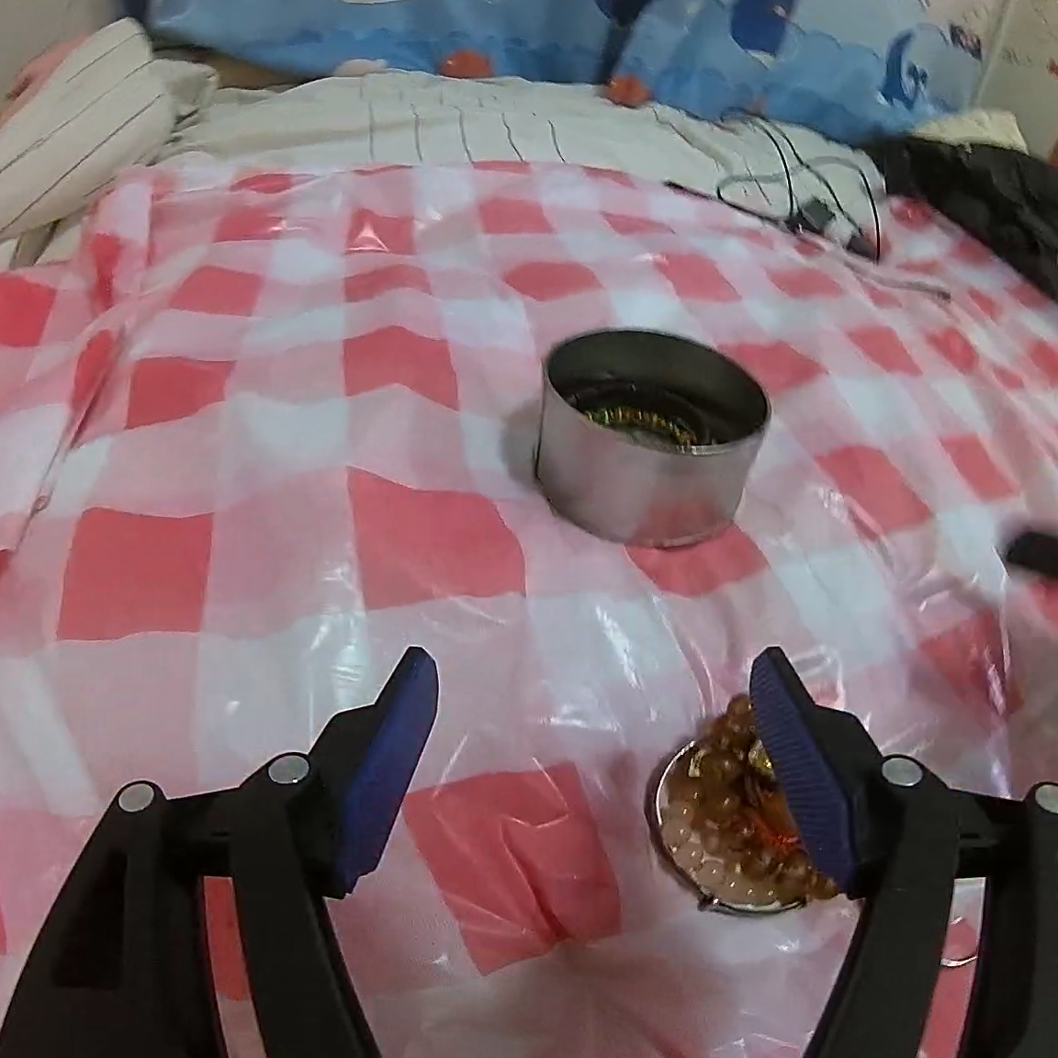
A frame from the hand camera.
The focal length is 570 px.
the metal tin @ (617, 455) to the red-and-white checked plastic sheet @ (173, 484) dist	17.2 cm
measured depth of the red-and-white checked plastic sheet	17.3 cm
width of the metal tin @ (617, 455) in scene	8.6 cm
